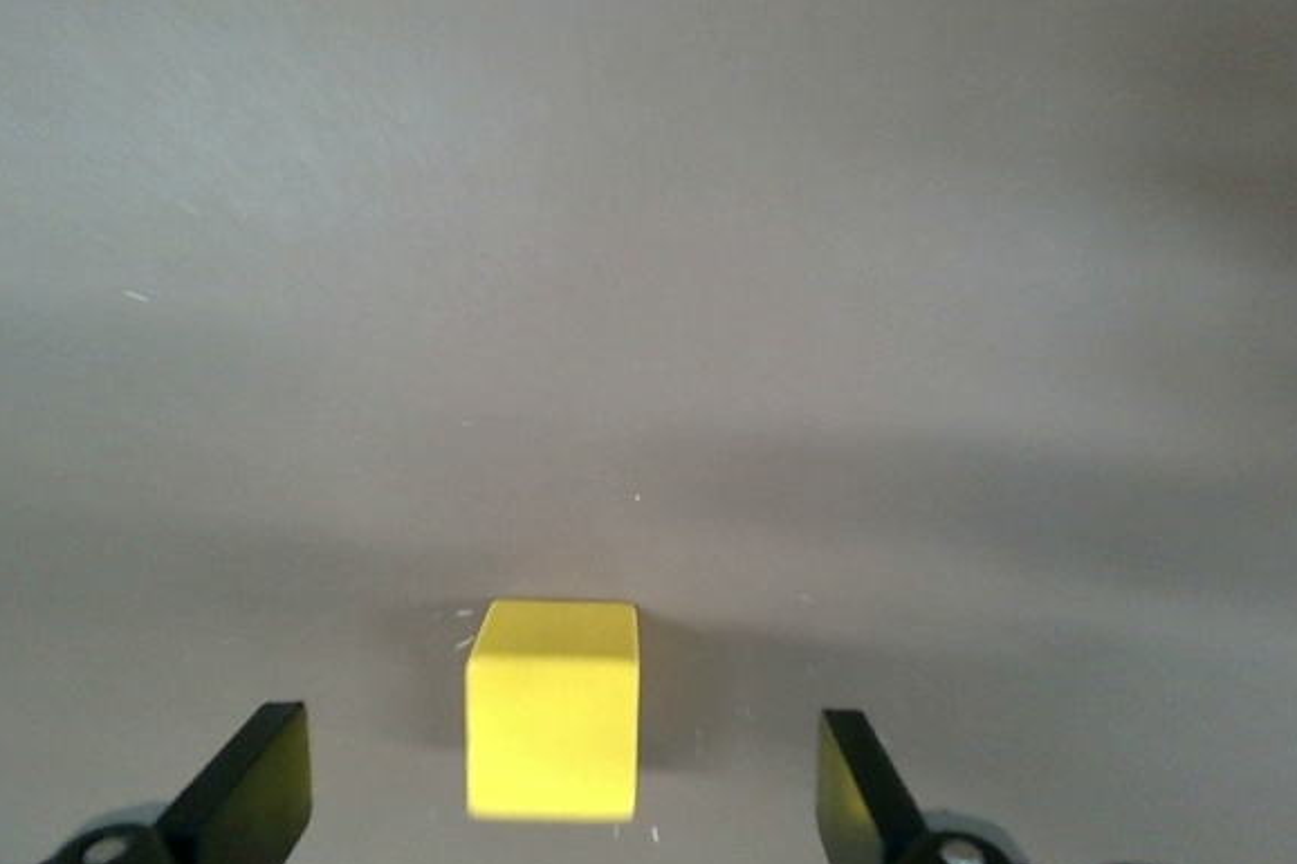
How much jaw opening does the yellow block require, in centimeters? Return JSON.
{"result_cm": 5.0}
